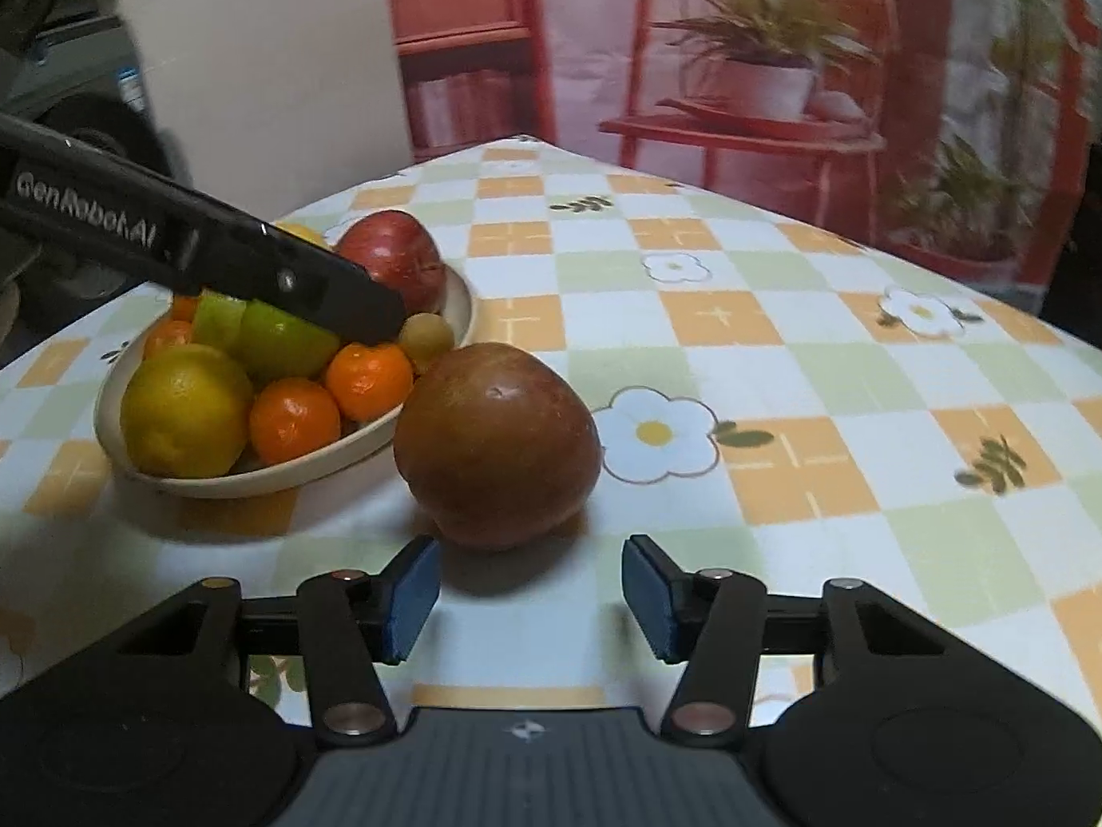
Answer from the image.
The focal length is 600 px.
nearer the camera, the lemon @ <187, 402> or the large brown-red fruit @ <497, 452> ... The large brown-red fruit
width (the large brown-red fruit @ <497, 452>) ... 55 millimeters
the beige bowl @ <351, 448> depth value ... 200 millimeters
